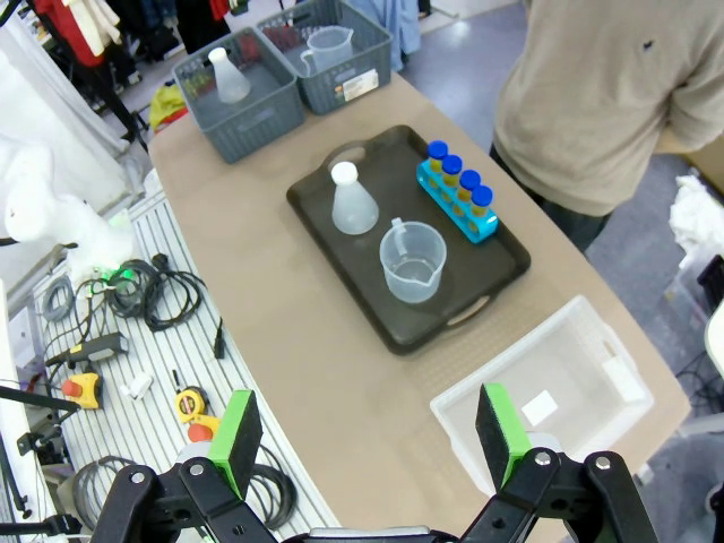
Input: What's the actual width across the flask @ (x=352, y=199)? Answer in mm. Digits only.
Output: 62
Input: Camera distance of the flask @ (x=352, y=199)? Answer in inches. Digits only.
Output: 25.8
